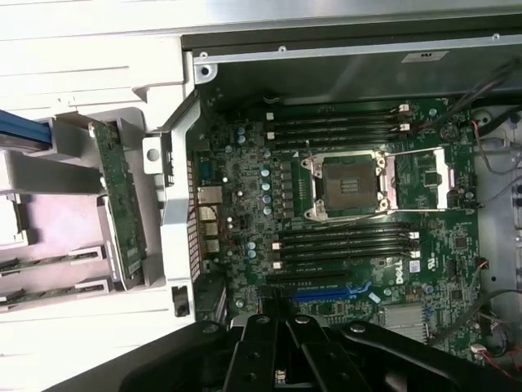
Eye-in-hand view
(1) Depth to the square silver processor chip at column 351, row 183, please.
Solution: ~0.352 m
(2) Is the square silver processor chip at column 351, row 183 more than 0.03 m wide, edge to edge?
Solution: yes
